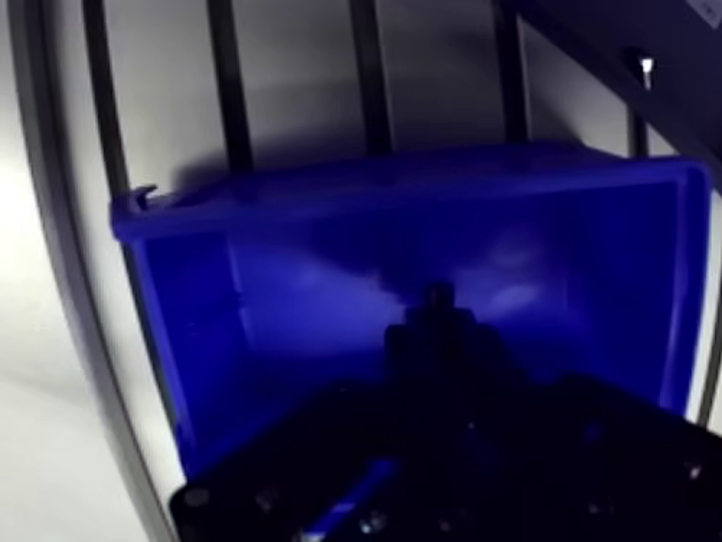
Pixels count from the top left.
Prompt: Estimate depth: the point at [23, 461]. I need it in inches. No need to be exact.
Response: The point at [23, 461] sits about 9 inches away.

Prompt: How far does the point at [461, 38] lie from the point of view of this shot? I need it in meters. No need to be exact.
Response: It's about 0.18 meters away.

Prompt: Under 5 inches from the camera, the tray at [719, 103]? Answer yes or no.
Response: No

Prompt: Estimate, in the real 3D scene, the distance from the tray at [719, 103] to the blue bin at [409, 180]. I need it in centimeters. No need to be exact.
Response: The distance is about 14 centimeters.

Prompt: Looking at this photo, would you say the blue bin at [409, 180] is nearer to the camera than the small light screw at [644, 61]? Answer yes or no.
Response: Yes

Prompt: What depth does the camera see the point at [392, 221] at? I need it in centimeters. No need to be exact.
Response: About 20 centimeters from the camera.

